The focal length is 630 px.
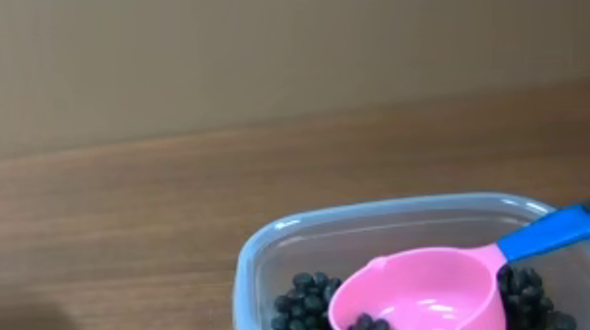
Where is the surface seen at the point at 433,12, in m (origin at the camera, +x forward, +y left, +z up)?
(0.602, -0.123, 0.140)

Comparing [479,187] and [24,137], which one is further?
[24,137]

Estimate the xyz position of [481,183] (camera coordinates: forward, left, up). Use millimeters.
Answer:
(499, -134, -13)

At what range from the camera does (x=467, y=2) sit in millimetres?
602

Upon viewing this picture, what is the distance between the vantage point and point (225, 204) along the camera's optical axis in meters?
0.499

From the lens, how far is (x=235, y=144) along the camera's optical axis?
0.594 m

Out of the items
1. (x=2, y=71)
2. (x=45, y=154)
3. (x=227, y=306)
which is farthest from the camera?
(x=45, y=154)

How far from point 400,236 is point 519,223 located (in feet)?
0.185

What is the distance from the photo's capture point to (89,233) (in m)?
0.476

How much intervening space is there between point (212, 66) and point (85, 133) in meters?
0.150

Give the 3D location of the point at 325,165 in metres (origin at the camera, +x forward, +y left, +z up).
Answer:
(0.541, -0.023, -0.001)

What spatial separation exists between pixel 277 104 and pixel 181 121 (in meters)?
0.098

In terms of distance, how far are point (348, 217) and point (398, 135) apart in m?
0.256

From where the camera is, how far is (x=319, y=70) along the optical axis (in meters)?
0.616

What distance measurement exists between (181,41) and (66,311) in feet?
0.966

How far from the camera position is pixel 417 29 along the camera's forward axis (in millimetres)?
608

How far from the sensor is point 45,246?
0.463 metres

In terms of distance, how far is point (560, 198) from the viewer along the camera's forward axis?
1.549ft

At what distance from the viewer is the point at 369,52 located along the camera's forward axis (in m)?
0.614

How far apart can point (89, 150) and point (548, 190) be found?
1.337 ft

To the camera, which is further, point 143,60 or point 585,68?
point 585,68

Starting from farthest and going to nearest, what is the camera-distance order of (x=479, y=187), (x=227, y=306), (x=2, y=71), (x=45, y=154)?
(x=45, y=154) > (x=2, y=71) > (x=479, y=187) > (x=227, y=306)

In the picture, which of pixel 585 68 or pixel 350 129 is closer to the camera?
pixel 350 129
